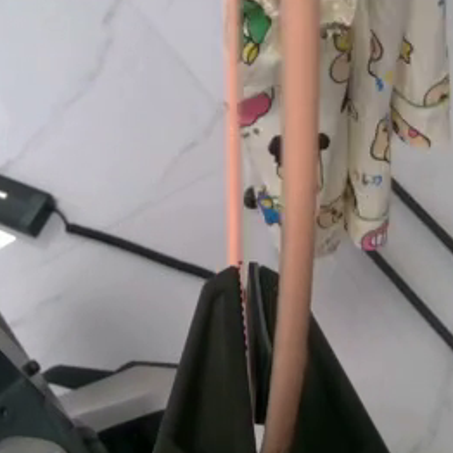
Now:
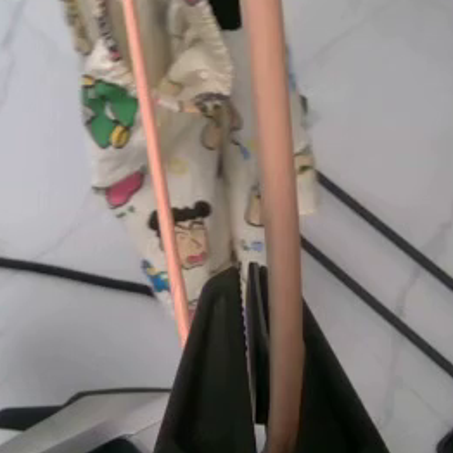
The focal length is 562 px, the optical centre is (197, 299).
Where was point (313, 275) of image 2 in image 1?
[375, 283]
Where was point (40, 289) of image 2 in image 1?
[106, 259]
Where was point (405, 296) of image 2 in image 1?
out of view
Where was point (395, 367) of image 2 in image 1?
[446, 389]
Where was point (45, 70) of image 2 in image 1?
[141, 49]
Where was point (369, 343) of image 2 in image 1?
[423, 361]
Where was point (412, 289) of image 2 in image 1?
out of view
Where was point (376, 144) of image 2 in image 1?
out of view
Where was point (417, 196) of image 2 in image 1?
out of view
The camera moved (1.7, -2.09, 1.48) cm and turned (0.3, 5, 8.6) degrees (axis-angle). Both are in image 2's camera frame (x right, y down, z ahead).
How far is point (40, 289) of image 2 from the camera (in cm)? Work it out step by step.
Same point in image 1: (106, 259)
Lens distortion: small
Without the rotation = (106, 259) rotated by (-0.3, -5, -8.6) degrees = (50, 279)
Shift in x = 50 − 40 = 10 px
Pixels from centre = 50 − 197 = -147 px
Depth = (focal length × move right − pixels from centre × move ahead) / shift = (562 × 1.7 − (-147) × 1.48) / 10 = (955.4 − (-217.56)) / 10 = 1172.96 / 10 = 117.3 cm
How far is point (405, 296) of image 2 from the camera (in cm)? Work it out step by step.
Same point in image 1: out of view, so can't triangulate
Depth by eye ≈ 111.6 cm
